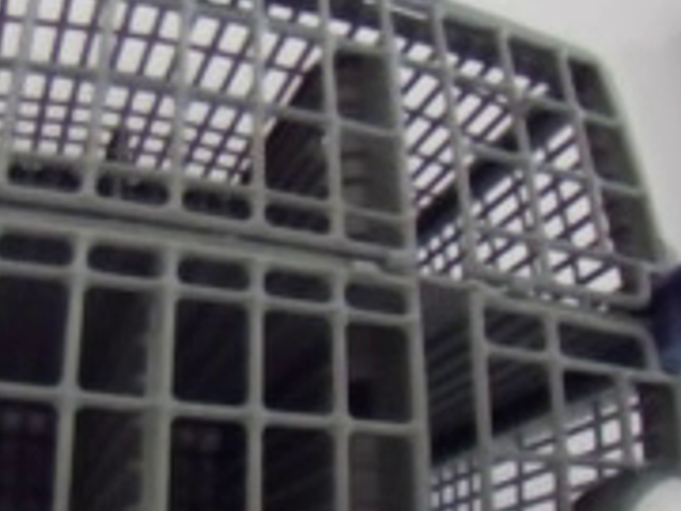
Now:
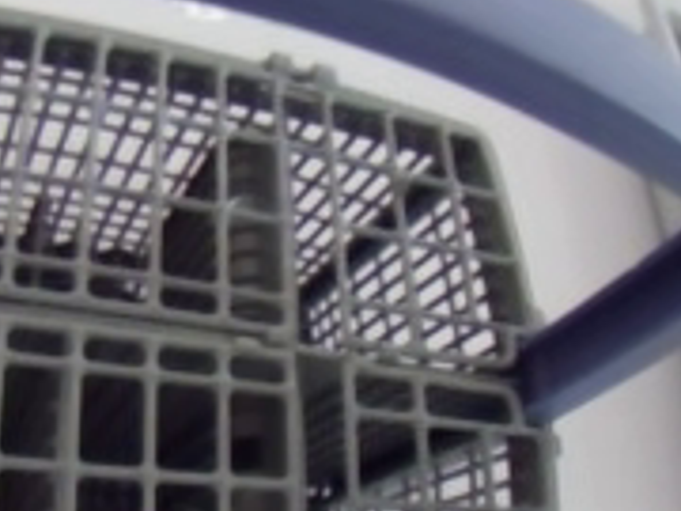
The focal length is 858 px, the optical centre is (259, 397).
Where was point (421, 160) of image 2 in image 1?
[538, 86]
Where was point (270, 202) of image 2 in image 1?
[383, 119]
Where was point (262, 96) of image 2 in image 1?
[368, 9]
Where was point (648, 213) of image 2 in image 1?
out of view
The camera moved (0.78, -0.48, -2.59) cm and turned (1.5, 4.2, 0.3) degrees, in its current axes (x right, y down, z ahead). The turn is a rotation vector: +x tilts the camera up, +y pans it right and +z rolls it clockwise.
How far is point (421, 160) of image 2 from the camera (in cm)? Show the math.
In image 1: (538, 86)
Lens distortion: too large to triangulate
Depth by eye ≈ 21.3 cm
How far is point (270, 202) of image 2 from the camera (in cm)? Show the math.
In image 1: (383, 119)
Lens distortion: too large to triangulate
Depth by eye ≈ 18.4 cm
